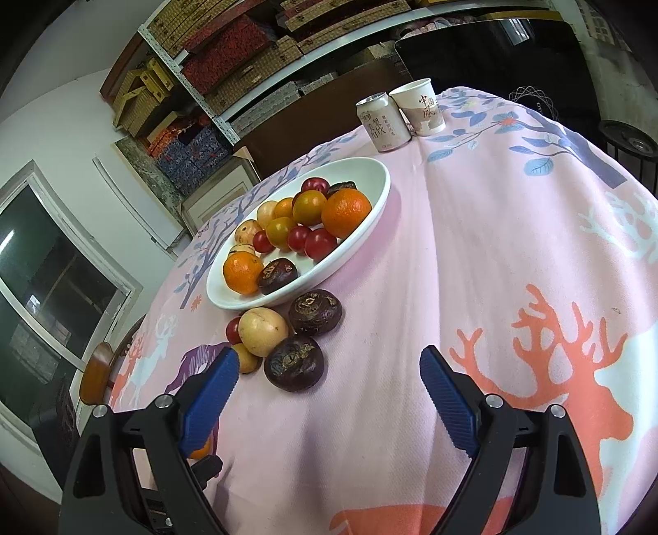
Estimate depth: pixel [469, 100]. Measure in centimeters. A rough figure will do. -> 33 cm
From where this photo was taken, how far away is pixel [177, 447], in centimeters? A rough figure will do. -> 5 cm
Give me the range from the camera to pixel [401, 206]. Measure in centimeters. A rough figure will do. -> 24 cm
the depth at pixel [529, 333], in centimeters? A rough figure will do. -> 10 cm
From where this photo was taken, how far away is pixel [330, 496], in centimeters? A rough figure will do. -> 10 cm
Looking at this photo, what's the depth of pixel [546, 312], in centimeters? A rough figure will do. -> 10 cm
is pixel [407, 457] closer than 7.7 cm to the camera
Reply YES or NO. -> NO
